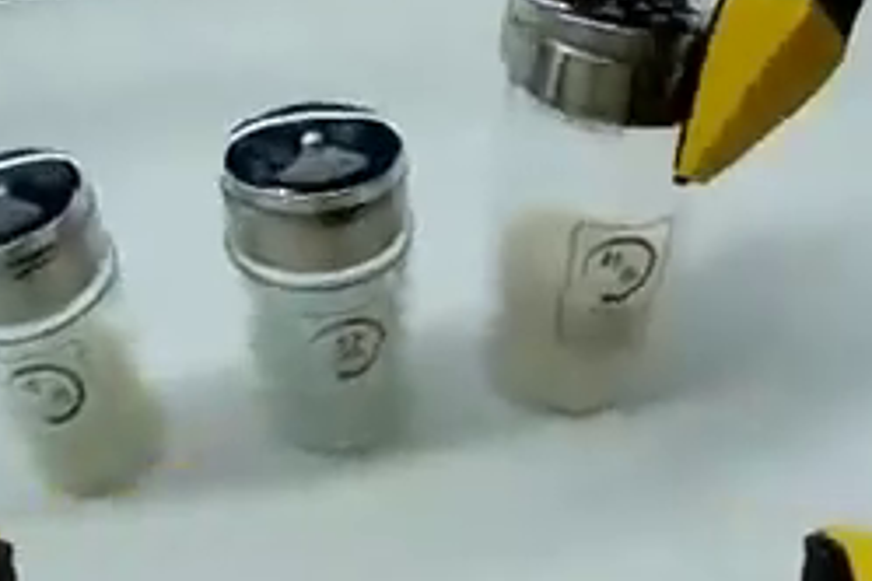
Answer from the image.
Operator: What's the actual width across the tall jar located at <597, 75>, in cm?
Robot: 4.5
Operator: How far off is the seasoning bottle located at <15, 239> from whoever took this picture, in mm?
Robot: 141
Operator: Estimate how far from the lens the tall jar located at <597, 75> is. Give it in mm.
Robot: 157
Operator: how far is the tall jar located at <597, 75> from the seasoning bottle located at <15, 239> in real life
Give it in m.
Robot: 0.131
